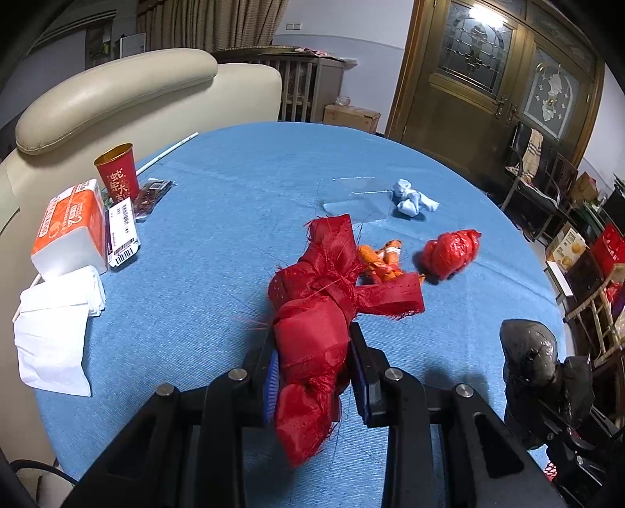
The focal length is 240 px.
Input: How much further from the camera does the point at (344, 129) appear to be than the point at (234, 185)? Tell me briefly.
Output: The point at (344, 129) is 24.4cm farther back.
Input: the camera and the point at (258, 420) less than 2.9cm apart?
Output: nope
Input: distance from camera to the point at (415, 100)? Tell me briefly.
Output: Approximately 177.7cm.
